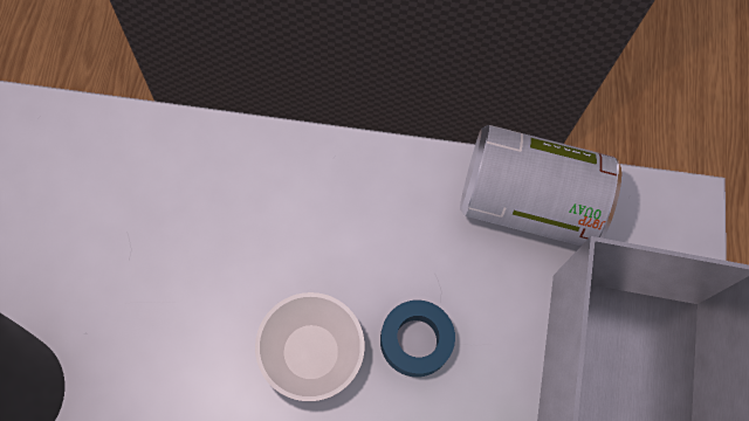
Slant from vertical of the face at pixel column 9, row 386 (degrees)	1
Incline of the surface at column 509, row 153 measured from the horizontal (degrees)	7
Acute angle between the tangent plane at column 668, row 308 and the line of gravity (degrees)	90
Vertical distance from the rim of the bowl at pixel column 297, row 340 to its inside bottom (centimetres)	3
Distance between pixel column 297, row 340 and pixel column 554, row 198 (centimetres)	22
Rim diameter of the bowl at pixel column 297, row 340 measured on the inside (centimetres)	7
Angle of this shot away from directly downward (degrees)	19
